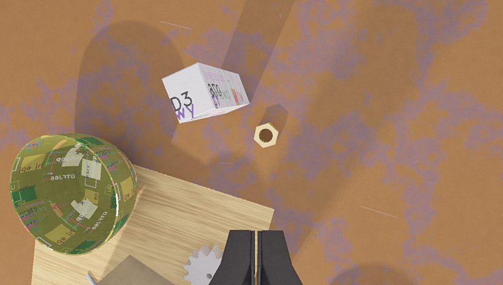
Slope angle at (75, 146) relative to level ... 58°
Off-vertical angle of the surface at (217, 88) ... 0°
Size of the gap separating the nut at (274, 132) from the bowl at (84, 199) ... 11.5 centimetres
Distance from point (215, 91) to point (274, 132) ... 8.8 centimetres
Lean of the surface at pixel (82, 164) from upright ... 89°
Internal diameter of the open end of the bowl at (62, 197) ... 10.4 centimetres
